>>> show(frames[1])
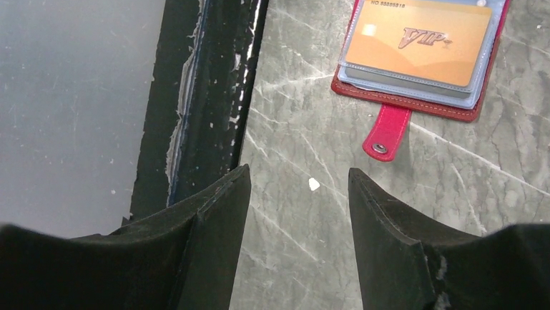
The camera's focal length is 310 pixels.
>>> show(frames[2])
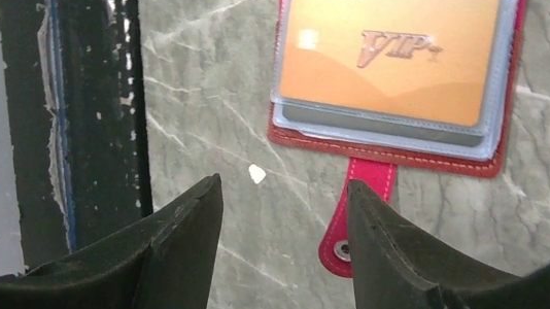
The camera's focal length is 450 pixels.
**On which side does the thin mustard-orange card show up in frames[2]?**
Right

